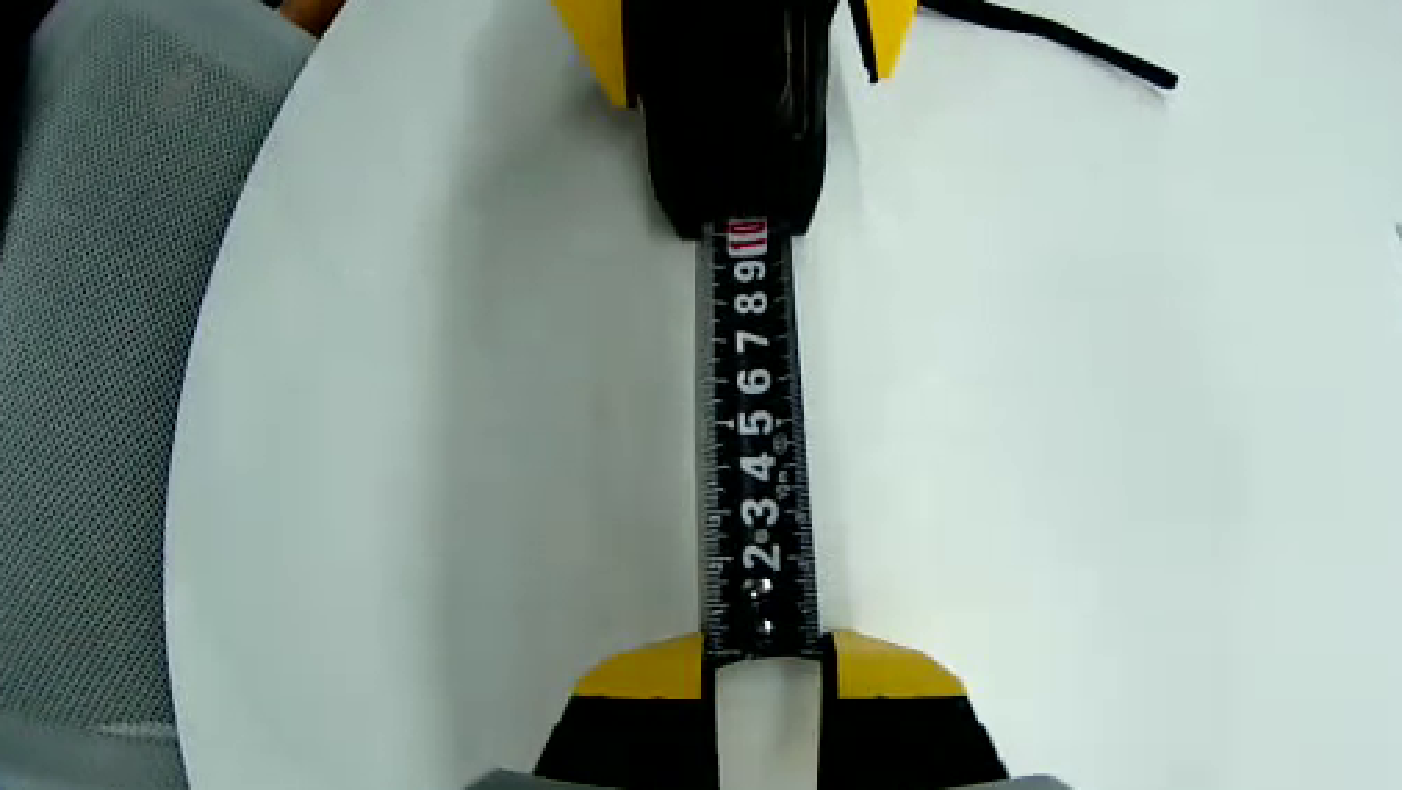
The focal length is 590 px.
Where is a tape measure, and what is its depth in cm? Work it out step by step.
Location: (757, 564)
Endpoints: (698, 443), (803, 438)
Size in the image = sqrt((803 - 698)**2 + (443 - 438)**2) = 105 px
True size ~ 2.3 cm
Depth = focal length * true size / size in the image = 590 * 2.3 / 105 = 12.9 cm
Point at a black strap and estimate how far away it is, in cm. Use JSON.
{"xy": [948, 4], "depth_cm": 18.7}
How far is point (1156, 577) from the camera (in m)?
0.122
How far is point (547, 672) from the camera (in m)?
0.124
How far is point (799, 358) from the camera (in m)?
0.136
